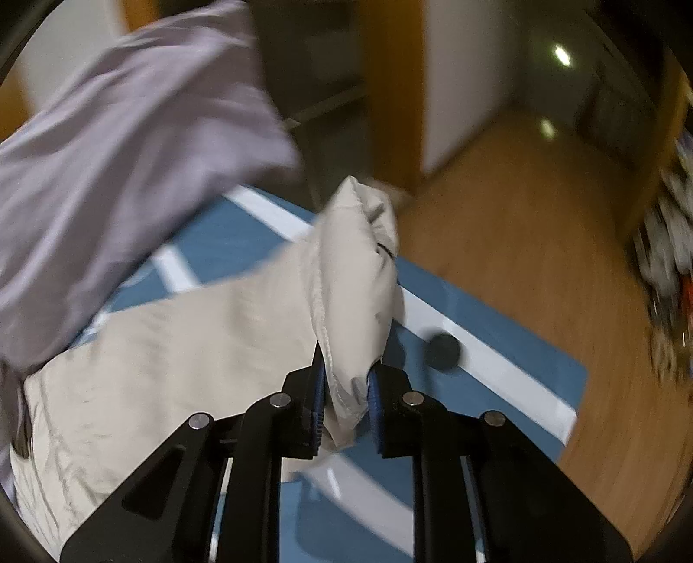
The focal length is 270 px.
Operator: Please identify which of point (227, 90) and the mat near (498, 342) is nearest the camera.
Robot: mat near (498, 342)
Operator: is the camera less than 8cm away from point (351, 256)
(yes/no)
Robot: no
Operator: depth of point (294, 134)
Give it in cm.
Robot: 97.5
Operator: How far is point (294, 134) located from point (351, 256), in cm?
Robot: 105.7
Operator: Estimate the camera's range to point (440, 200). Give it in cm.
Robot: 146.2
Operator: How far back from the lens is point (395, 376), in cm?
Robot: 9.3
